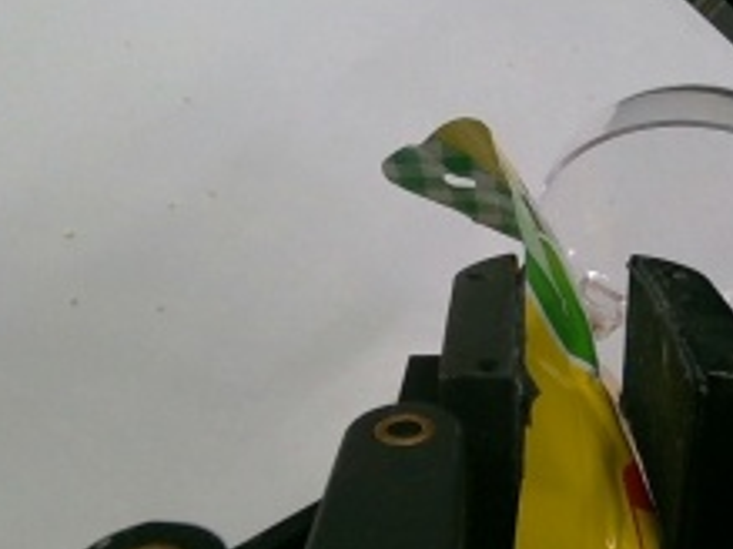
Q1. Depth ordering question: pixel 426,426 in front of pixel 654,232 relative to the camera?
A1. Yes

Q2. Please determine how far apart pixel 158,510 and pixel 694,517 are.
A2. 22.4 cm

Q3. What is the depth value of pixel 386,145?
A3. 34.5 cm

